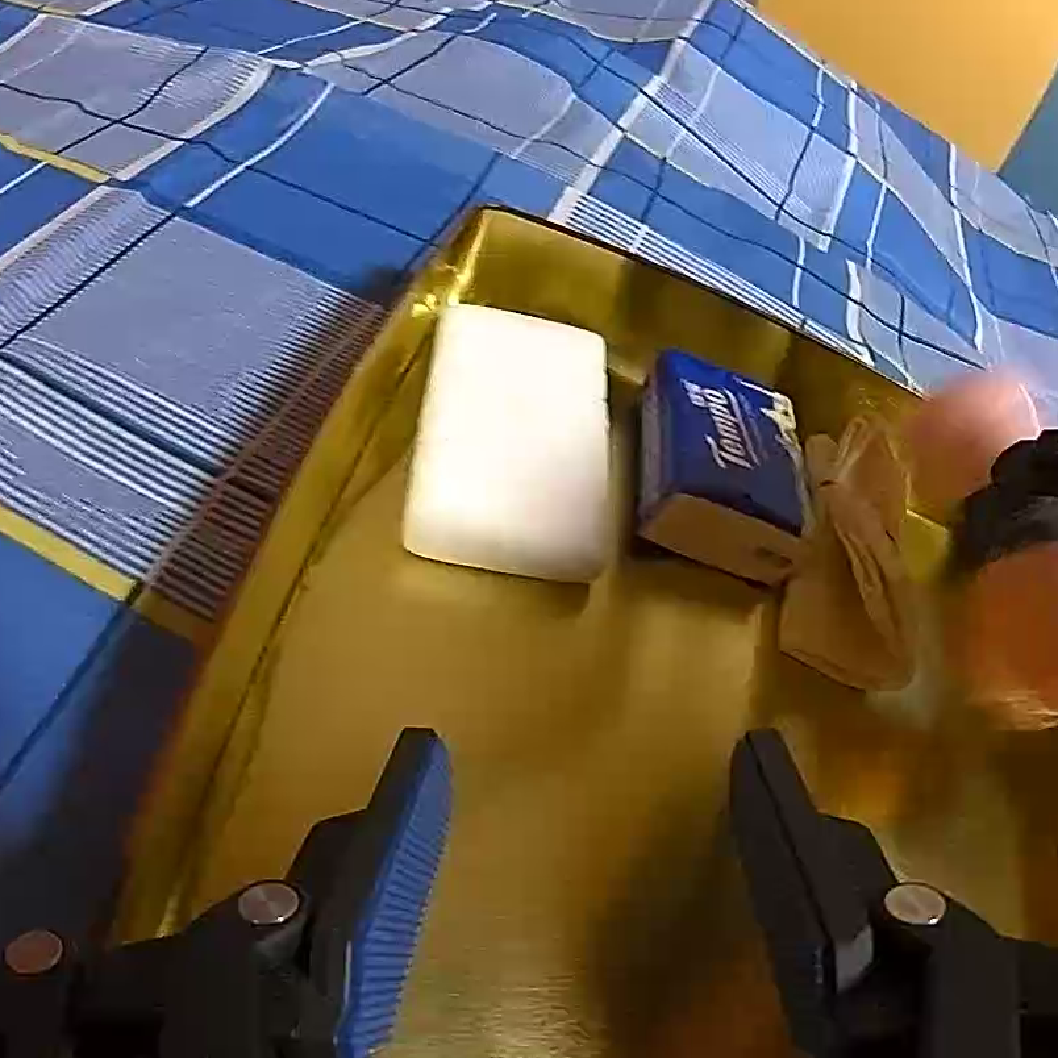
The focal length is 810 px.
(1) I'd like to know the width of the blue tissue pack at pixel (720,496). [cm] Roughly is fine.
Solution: 5 centimeters
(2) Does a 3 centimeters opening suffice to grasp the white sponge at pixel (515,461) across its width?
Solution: no
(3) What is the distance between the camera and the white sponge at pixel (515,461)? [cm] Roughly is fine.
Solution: 23 centimeters
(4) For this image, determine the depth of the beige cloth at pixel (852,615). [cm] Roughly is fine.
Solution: 25 centimeters
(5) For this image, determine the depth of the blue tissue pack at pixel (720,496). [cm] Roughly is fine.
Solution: 23 centimeters
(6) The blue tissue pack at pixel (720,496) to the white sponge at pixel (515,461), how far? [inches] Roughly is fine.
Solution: 2 inches
